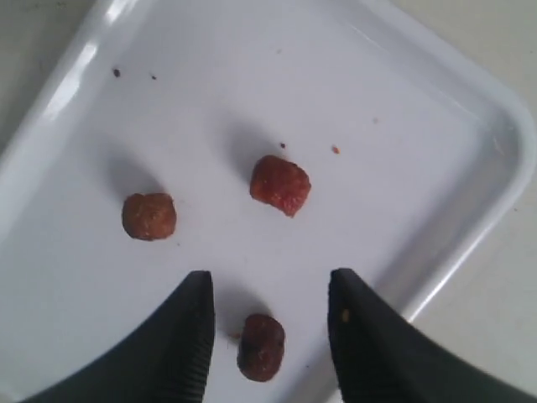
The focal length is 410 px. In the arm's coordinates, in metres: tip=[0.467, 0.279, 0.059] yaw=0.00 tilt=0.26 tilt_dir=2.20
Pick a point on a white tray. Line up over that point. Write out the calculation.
White tray: pixel (308, 75)
Spot straight below the gripper: (292, 234)
Gap right in the picture ~ 0.004 m
Gap up in the picture ~ 0.074 m
Picture right, in the arm's axes = (cos(yaw), sin(yaw)) = (cos(0.00), sin(0.00)) = (1.000, 0.000)
Picture up, in the arm's axes = (-sin(yaw), cos(yaw)) = (0.000, 1.000)
Move = gap right * picture right + gap up * picture up = 0.004 * (1.000, 0.000) + 0.074 * (0.000, 1.000) = (0.004, 0.074) m
New position = tip + move = (0.467, 0.279) + (0.004, 0.074) = (0.471, 0.353) m
Distance to move = sqrt(0.004**2 + 0.074**2) = 0.074 m
Lined up before the move (within 0.02 m)? 0.074 >= 0.02, so no
